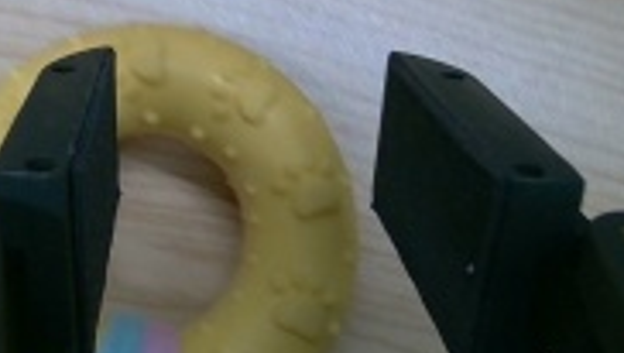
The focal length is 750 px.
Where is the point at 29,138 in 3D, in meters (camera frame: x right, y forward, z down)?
(-0.030, 0.077, -0.004)

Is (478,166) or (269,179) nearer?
(478,166)

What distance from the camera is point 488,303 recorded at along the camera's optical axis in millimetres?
83

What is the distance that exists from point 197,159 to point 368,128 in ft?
0.108

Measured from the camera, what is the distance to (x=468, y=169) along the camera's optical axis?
83 mm

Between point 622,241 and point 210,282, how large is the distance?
0.076 metres

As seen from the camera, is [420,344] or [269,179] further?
[420,344]

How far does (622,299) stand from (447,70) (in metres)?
0.041

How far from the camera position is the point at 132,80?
0.117 metres

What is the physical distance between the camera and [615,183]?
0.154m

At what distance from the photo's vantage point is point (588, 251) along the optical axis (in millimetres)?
77

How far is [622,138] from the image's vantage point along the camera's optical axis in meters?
0.155

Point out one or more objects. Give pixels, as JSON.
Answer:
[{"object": "yellow knobbly ring toy", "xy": [269, 190]}]

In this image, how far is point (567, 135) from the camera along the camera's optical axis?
0.152m

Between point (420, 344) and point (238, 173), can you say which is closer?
point (238, 173)

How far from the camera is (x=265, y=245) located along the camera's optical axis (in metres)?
0.118

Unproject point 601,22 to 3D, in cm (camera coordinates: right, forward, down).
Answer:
(5.7, 15.6, -3.1)
